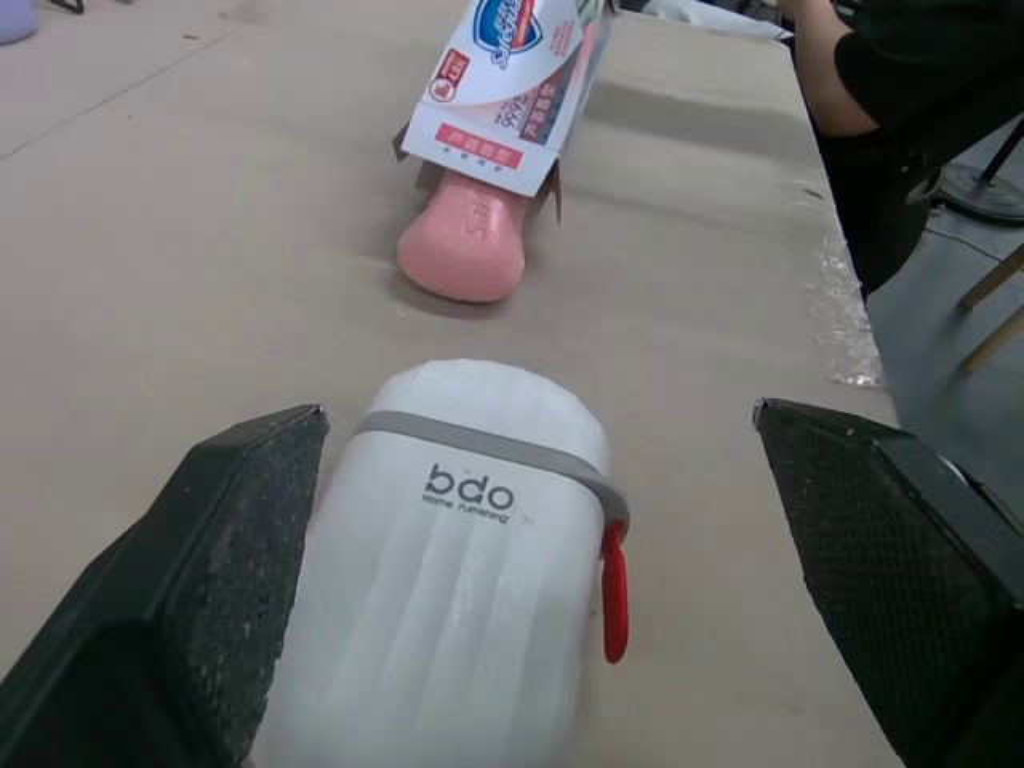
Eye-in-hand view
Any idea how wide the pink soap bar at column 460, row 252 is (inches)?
around 1.7 in
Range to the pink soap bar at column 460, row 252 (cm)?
around 23.1 cm
